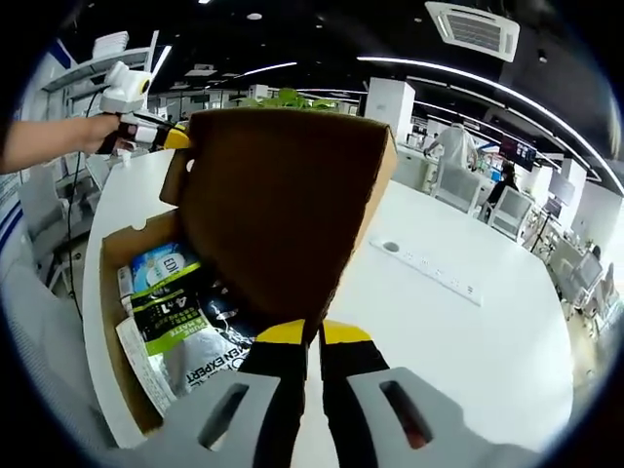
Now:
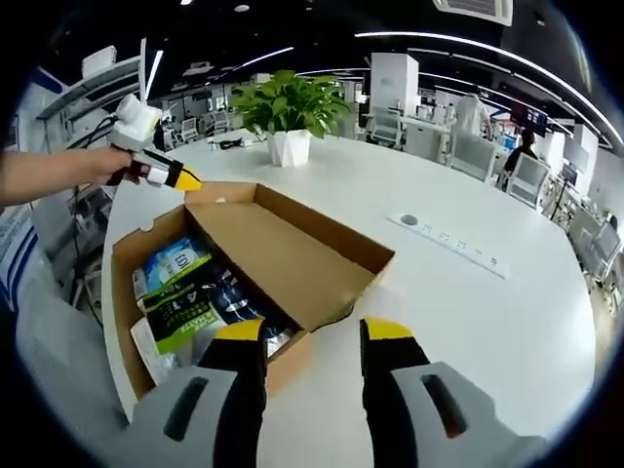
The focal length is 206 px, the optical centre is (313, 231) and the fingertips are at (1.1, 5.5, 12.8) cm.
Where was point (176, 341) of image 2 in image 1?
[165, 344]
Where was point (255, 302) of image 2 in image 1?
[245, 313]
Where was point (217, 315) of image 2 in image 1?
[207, 322]
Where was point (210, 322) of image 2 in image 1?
[200, 328]
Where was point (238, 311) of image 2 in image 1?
[227, 320]
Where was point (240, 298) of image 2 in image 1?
[230, 308]
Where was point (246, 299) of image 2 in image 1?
[236, 309]
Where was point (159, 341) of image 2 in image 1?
[148, 342]
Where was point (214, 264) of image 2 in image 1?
[204, 272]
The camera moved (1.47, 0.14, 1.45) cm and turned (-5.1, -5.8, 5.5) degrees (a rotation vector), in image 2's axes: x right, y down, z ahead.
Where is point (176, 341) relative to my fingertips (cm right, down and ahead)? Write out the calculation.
Same point in image 1: (165, 344)
Lens distortion: significant, but it mostly cancels in the depth
Without the rotation = (165, 344) rotated by (5.1, 5.8, -5.5) degrees = (209, 327)
Parallax in x = 209 - 176 = 33 px
Pixels from centre = 209 - 313 = -104 px
Depth = (focal length * move right - pixels from centre * move ahead) / parallax = (206 * 1.47 - (-104) * 1.45) / 33 = (302.82 - (-150.8)) / 33 = 453.62 / 33 = 13.7 cm
Right of the camera: about -12.4 cm
Down from the camera: about 10.1 cm
Offset = (right, down, depth) - fingertips = (-12.4, 10.1, 13.7) - (1.1, 5.5, 12.8) = (-13.5, 4.6, 0.9) cm
Would closing now pinch that exact spot? no
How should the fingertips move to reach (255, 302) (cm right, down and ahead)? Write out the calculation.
Same point in image 1: (245, 313)
Lens distortion: too large to triangulate
Depth by eye: about 18.8 cm
Right of the camera: about -5.6 cm
Down from the camera: about 7.0 cm
Offset = (right, down, depth) - fingertips = (-5.6, 7.0, 18.8) - (1.1, 5.5, 12.8) = (-6.7, 1.5, 6.0) cm
Would closing now pinch that exact spot? no
